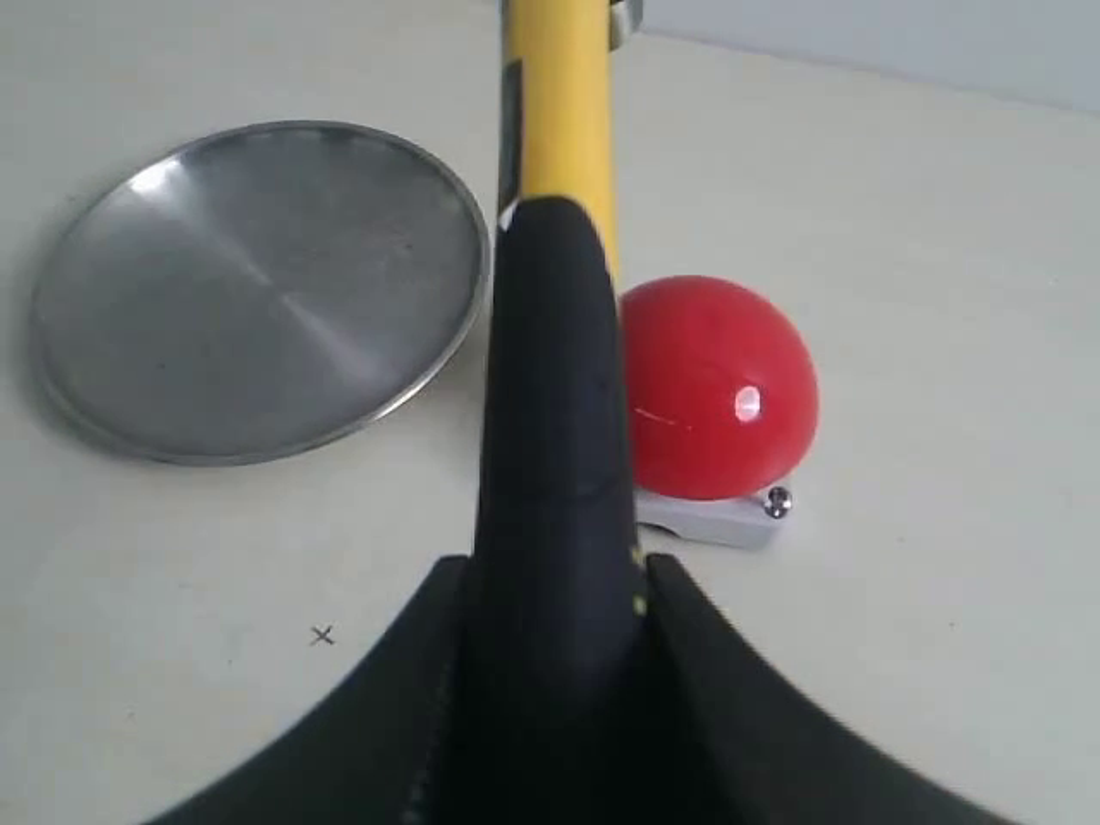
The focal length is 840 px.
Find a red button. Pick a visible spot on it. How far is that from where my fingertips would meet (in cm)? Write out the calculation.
Where the fingertips would meet: pixel (558, 618), depth ≈ 12.0 cm
Red button: pixel (719, 387), depth ≈ 27.0 cm
Ahead = object depth - fingertip depth = 27.0 - 12.0 = 15.0 cm
Right of the fingertips ≈ 5.3 cm
Down from the fingertips ≈ -3.1 cm
Distance = sqrt(ahead^2 + right^2 + down^2) = sqrt(15.0^2 + 5.3^2 + (-3.1)^2) = 16.2 cm
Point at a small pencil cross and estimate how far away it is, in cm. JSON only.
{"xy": [322, 636], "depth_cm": 29.7}
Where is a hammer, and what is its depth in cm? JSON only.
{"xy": [559, 258], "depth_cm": 10.9}
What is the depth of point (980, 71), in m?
0.447
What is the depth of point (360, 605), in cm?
30.3
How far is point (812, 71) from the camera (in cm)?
47.5
